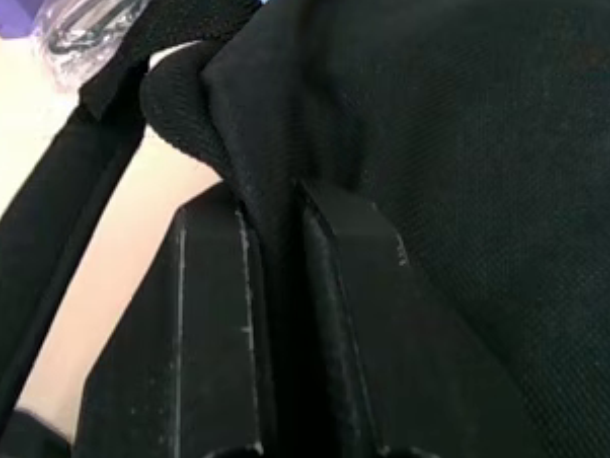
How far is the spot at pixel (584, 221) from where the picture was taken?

Around 109 millimeters.

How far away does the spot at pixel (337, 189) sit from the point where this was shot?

Depth: 91 millimeters.

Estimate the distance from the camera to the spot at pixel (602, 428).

I'd estimate 93 millimeters.

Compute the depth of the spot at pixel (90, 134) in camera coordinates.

Depth: 113 millimeters.

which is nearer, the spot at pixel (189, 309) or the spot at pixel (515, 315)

Pretty sure it's the spot at pixel (189, 309).

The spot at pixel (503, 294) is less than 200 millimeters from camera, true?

yes

